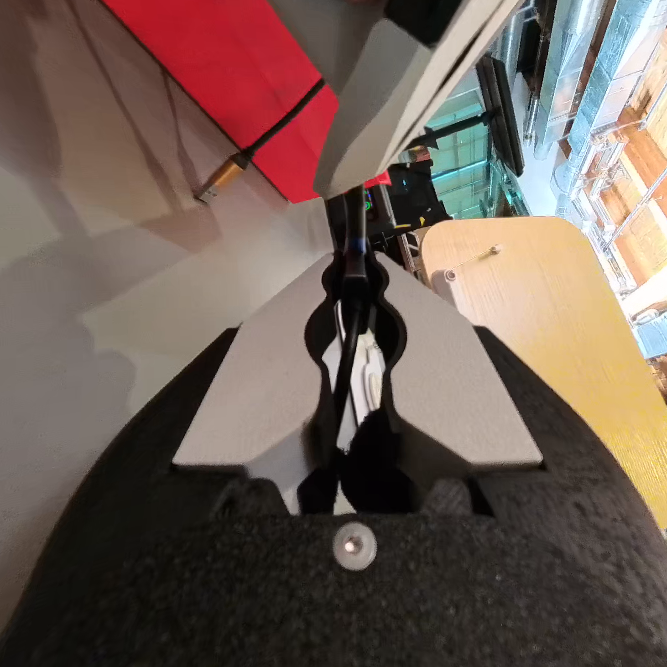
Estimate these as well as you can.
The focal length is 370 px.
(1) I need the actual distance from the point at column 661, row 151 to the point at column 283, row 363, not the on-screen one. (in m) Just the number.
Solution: 5.255
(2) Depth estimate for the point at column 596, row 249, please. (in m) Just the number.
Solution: 4.447
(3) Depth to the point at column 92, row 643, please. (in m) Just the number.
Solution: 0.048
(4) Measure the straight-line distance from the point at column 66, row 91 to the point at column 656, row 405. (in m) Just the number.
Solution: 0.538
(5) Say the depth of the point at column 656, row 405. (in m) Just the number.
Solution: 0.378
